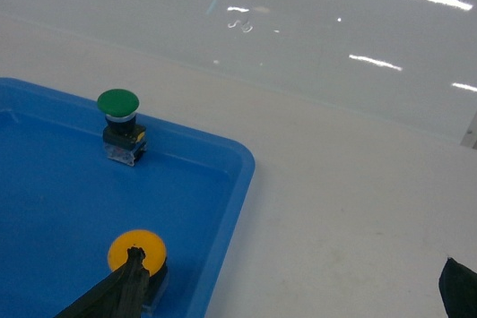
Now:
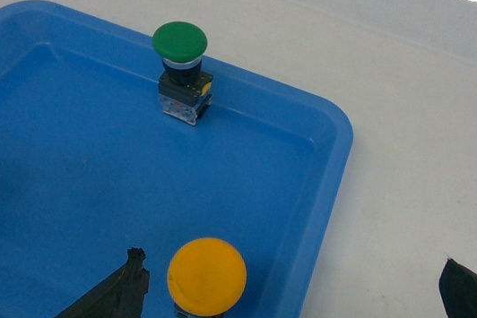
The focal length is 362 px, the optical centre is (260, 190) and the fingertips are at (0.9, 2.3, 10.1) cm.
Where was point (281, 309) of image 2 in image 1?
[198, 288]
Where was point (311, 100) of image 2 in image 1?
[223, 142]
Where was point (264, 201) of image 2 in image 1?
[189, 219]
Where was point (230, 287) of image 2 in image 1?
[153, 260]
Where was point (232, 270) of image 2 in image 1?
[156, 249]
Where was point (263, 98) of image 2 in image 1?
[187, 143]
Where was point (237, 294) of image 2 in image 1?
[158, 265]
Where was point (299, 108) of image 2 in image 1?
[214, 148]
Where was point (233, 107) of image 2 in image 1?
[164, 152]
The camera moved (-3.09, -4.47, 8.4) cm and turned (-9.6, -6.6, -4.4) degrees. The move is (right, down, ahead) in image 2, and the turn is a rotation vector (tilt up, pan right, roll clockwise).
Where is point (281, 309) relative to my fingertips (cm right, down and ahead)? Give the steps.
Same point in image 1: (198, 288)
Lens distortion: small
Corrected for the turn = (198, 288) rotated by (9.6, 6.6, 4.4) degrees = (237, 221)
Parallax in y = 221 - 309 = -88 px
Pixels from centre = 221 - 190 = 31 px
Depth = (focal length × move down - pixels from centre × move ahead) / parallax = (362 × (-4.47) - 31 × 8.4) / (-88) = (-1618.14 - 260.4) / (-88) = -1878.54 / (-88) = 21.3 cm
Right of the camera = (x - centre x) × depth / focal length = (281 - 260) × 21.3 / 362 = 1.2 cm
Down from the camera = (y - centre y) × depth / focal length = (309 - 190) × 21.3 / 362 = 7.0 cm
From the fingertips = (right, down, depth) - fingertips = (1.2, 7.0, 21.3) - (0.9, 2.3, 10.1) = (0.3, 4.7, 11.2) cm
Between the fingers? no
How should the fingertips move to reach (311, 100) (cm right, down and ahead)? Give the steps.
Same point in image 1: (223, 142)
Lens distortion: small
Corrected for the turn = (223, 142) rotated by (9.6, 6.6, 4.4) degrees = (271, 77)
Parallax in x = 271 - 311 = -40 px
Pixels from centre = 271 - 260 = 11 px
Depth = (focal length × move right - pixels from centre × move ahead) / parallax = (362 × (-3.09) - 11 × 8.4) / (-40) = (-1118.58 - 92.4) / (-40) = -1210.98 / (-40) = 30.3 cm
Right of the camera = (x - centre x) × depth / focal length = (311 - 260) × 30.3 / 362 = 4.3 cm
Down from the camera = (y - centre y) × depth / focal length = (100 - 190) × 30.3 / 362 = -7.5 cm
From the fingertips = (right, down, depth) - fingertips = (4.3, -7.5, 30.3) - (0.9, 2.3, 10.1) = (3.4, -9.8, 20.2) cm
Between the fingers? no
